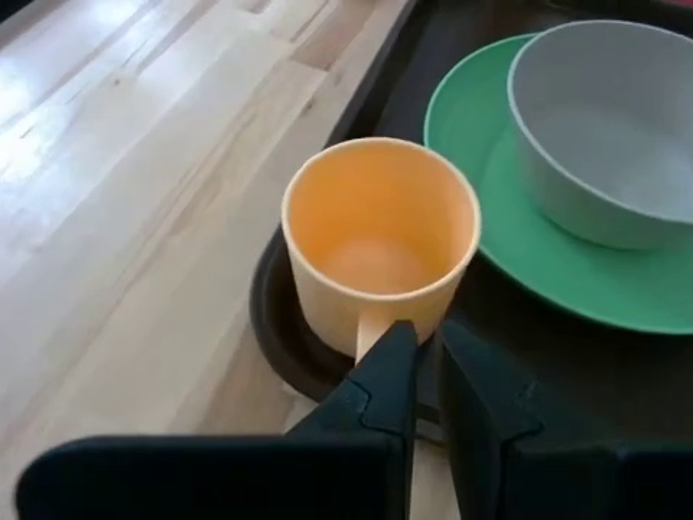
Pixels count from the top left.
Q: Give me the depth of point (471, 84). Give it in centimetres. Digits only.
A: 33.5
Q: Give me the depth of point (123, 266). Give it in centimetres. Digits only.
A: 29.5
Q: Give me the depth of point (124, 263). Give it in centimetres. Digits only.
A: 29.6
